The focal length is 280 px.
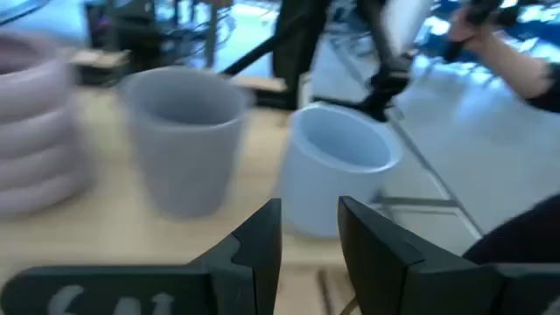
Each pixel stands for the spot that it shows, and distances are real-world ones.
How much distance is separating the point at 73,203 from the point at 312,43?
54.9cm

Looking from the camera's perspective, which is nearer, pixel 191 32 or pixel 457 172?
pixel 457 172

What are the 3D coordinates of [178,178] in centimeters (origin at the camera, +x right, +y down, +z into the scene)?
(-7.2, 1.3, 19.7)

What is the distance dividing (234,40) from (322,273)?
2826mm

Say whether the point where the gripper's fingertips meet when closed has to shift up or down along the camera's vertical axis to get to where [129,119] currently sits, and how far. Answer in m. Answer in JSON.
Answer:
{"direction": "up", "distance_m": 0.045}

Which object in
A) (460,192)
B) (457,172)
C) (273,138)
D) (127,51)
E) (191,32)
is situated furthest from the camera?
(191,32)

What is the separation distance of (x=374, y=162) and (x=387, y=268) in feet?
0.584

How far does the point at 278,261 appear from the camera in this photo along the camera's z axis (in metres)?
0.090

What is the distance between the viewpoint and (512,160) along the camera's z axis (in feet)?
7.915

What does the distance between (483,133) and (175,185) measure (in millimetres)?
3219

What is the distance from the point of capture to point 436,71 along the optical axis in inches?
153.85

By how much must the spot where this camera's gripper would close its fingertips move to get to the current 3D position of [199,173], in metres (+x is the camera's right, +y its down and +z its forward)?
(-0.068, -0.010, 0.087)

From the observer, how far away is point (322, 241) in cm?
26.2

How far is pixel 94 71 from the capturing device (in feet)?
2.088

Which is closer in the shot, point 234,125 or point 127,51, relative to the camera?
point 234,125

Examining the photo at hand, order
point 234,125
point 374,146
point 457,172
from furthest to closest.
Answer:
1. point 457,172
2. point 374,146
3. point 234,125

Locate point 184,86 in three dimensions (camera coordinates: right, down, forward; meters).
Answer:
(-0.081, -0.061, 0.231)

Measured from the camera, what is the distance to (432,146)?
2320 mm

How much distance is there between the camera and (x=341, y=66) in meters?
3.140

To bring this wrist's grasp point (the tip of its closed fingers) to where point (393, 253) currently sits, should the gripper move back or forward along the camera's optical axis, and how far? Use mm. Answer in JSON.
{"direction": "back", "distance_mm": 45}

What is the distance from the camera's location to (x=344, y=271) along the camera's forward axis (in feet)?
0.813

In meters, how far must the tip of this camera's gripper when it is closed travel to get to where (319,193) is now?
0.107

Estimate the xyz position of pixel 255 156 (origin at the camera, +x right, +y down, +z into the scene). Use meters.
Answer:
(-0.031, -0.005, 0.314)

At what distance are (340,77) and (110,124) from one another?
2807mm

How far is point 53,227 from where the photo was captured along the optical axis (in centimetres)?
20.4

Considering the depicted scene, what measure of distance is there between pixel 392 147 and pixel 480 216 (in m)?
1.978

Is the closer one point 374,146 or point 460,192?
point 374,146
